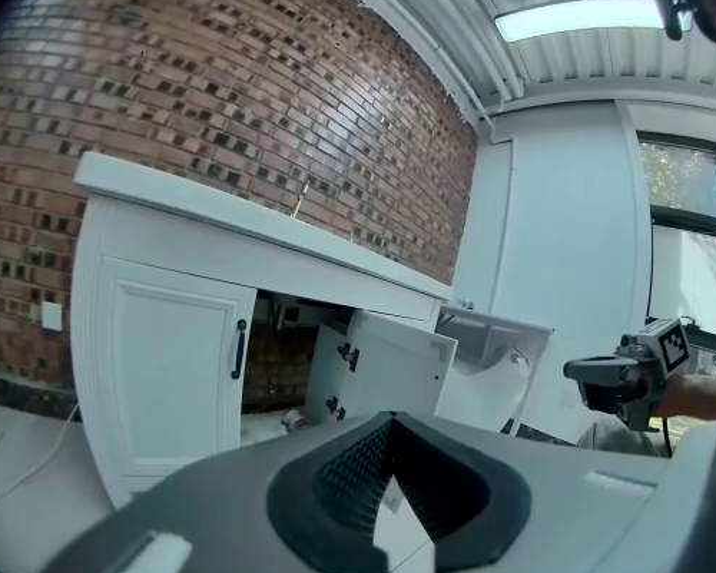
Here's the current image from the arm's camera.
[request] What distance separates pixel 378,135 from the camera (mm)? Tell me briefly.
[reply] Looks like 1082 millimeters.
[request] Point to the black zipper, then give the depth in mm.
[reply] I don't see a black zipper.
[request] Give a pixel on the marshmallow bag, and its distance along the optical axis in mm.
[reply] There isn't a marshmallow bag in this view.
[request] Looking at this photo, what's the depth of pixel 370,503 (mm)? Tell me briefly.
[reply] Looks like 72 millimeters.
[request] How far away from the viewer does the open door sit (mm)? Tell me briefly.
[reply] Somewhere near 483 millimeters.
